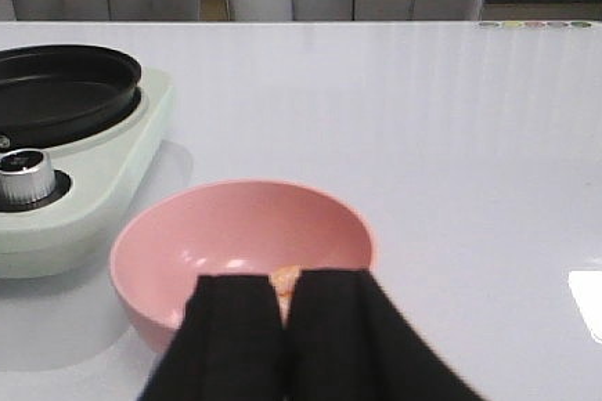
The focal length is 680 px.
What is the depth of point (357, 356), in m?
0.09
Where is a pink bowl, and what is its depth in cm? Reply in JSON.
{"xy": [247, 226], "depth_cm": 39.3}
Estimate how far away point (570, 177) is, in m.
0.51
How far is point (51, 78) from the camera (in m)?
0.57
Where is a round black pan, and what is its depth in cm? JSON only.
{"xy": [46, 94], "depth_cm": 53.8}
